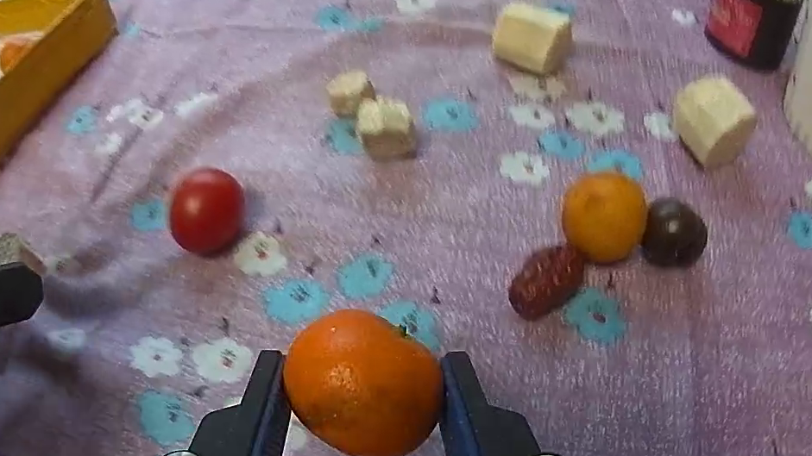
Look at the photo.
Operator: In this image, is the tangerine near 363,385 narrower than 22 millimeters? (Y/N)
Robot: N
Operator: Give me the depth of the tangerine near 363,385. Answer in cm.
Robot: 9.7
